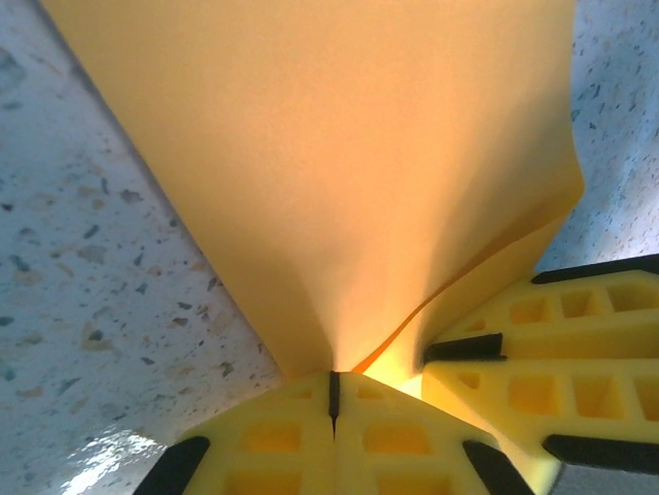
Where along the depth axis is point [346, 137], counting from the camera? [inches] Looking through the camera, point [346, 137] is about 3 inches away.
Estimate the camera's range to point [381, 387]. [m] Point [381, 387] is at a depth of 0.08 metres.
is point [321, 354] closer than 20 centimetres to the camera Yep
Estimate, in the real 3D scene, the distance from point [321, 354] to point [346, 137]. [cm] The 3D distance between point [321, 354] and point [346, 137] comes to 5 centimetres.
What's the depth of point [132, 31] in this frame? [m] The depth of point [132, 31] is 0.05 metres.
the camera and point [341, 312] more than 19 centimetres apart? Nope
